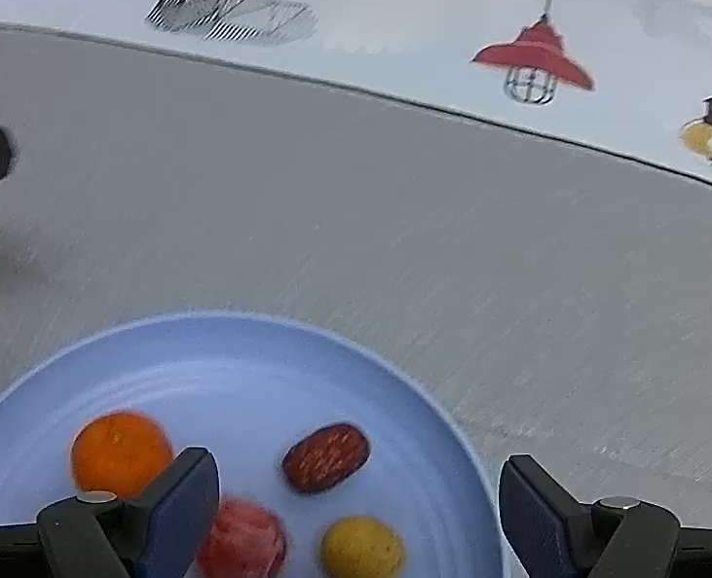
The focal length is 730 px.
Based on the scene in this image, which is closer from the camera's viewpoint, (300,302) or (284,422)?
(284,422)

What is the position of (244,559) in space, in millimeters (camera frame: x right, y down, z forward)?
(-35, 85, 216)

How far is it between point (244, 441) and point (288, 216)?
5.23 inches

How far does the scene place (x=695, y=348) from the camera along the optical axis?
32.0cm

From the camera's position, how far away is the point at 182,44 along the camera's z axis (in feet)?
1.534

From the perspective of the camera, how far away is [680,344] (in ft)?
1.056

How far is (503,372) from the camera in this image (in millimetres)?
306

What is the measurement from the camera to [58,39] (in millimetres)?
470

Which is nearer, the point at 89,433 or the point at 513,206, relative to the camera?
the point at 89,433

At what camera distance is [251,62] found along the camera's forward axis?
0.455 m

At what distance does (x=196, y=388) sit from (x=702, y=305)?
0.248m

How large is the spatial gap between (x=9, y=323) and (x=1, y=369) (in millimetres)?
26

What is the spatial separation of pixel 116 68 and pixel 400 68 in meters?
0.187

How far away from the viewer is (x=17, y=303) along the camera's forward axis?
1.024 feet

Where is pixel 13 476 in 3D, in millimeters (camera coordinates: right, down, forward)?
(-129, 70, 245)

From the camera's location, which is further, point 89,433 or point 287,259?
point 287,259

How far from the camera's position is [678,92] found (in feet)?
1.462

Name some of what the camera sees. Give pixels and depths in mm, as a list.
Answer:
- yellow round fruit (362, 552): 226 mm
- pink-red fruit (247, 545): 218 mm
- light blue plate (465, 452): 249 mm
